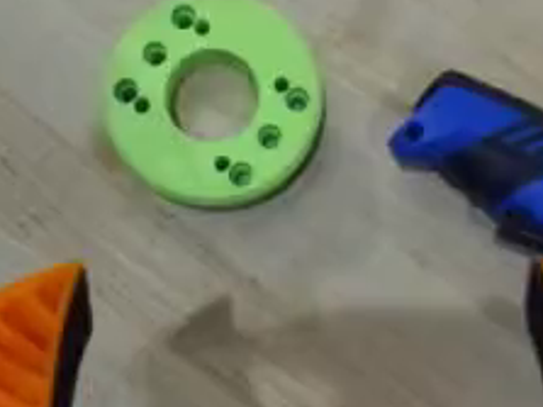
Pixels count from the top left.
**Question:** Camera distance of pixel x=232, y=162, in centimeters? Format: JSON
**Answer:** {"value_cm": 36.0}

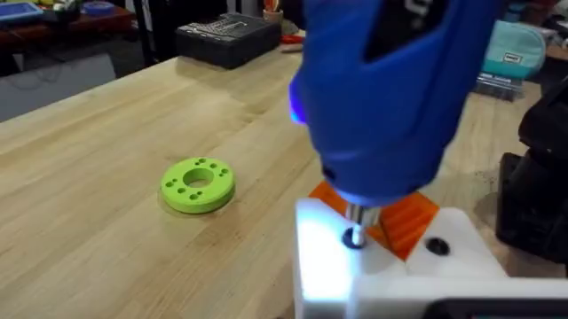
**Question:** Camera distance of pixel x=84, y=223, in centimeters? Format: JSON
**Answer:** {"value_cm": 36.3}

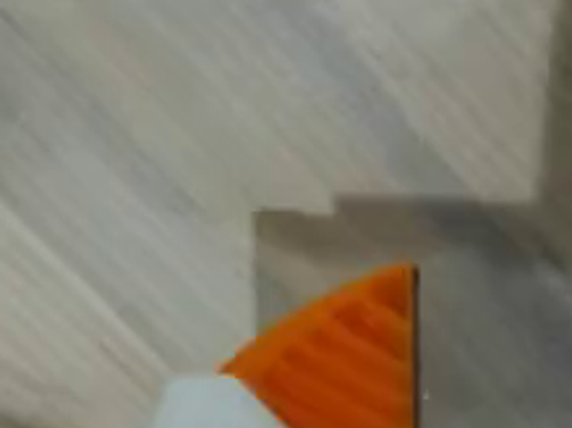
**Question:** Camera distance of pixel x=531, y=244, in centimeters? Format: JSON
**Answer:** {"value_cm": 21.5}

